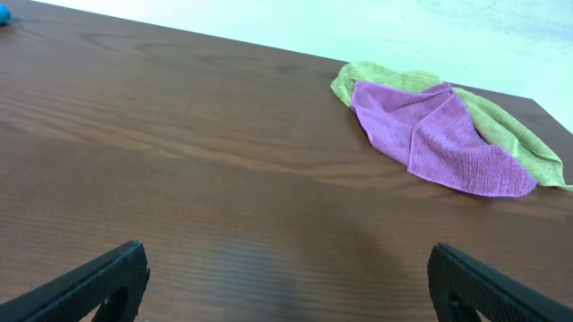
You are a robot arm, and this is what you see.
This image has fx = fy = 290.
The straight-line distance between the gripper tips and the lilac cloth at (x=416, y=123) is 36.8 centimetres.
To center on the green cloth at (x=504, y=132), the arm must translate right.
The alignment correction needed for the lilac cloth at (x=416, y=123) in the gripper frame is 18.2 centimetres right and 5.0 centimetres down.
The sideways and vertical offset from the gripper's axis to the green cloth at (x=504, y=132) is 28.4 centimetres right and 5.2 centimetres down.
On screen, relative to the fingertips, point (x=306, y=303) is lower.
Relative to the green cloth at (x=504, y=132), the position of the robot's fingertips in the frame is lower.
